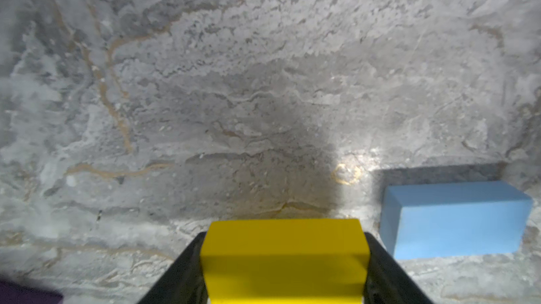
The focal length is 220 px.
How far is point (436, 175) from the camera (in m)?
0.11
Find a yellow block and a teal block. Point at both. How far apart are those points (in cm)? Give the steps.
Yellow block: pixel (274, 264), depth ≈ 8.0 cm
Teal block: pixel (442, 219), depth ≈ 9.8 cm
Offset in the image plane ≈ 7.4 cm
Depth offset = 9.8 - 8.0 = 1.8 cm
Distance = √(offset in the image plane² + depth offset²) = √(7.4² + 1.8²) = 7.6 cm
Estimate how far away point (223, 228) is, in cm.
8.7
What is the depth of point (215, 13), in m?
0.08
